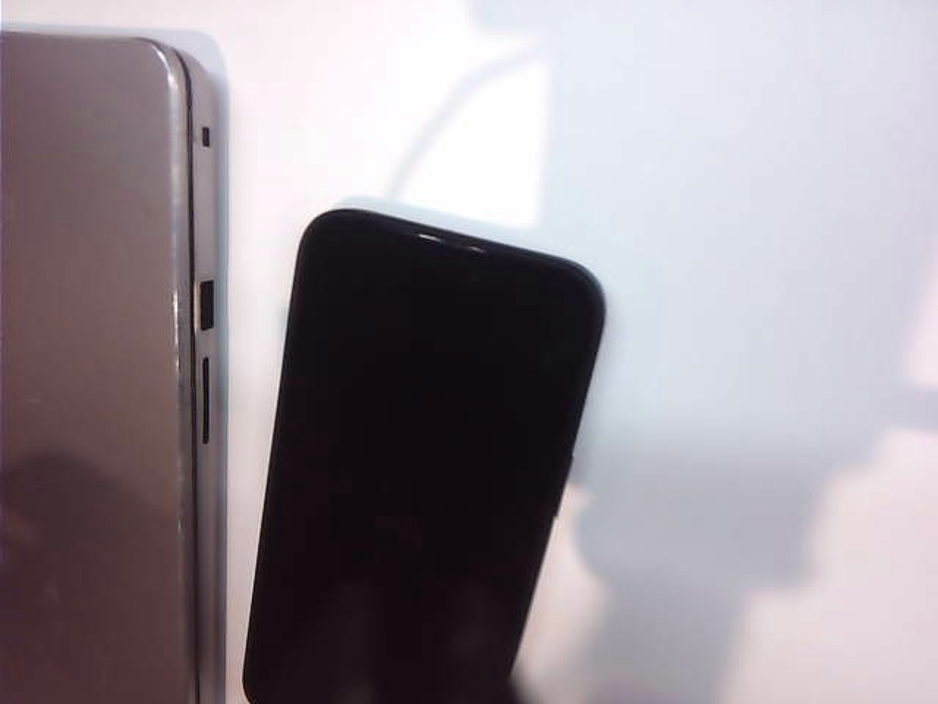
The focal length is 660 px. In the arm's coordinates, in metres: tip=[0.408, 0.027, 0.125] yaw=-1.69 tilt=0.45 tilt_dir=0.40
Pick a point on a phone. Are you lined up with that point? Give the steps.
Phone: at (425, 455)
Spot straight below the gripper: (520, 446)
Offset right in the image ≈ -0.027 m
Offset up in the image ≈ -0.005 m
Image right, in the arm's axes = (cos(yaw), sin(yaw)) = (cos(-1.69), sin(-1.69)) = (-0.119, -0.993)
Image up, in the arm's axes = (-sin(yaw), cos(yaw)) = (0.993, -0.119)
Move = offset right · image right + offset up · image up = -0.027 · (-0.119, -0.993) + (-0.005) · (0.993, -0.119) = (-0.002, 0.027) m
Target = tip + move = (0.408, 0.027) + (-0.002, 0.027) = (0.406, 0.054) m
Distance to move = √((-0.002)² + 0.027²) = 0.027 m
Lined up (within 0.02 m)? 0.027 ≥ 0.02, so no
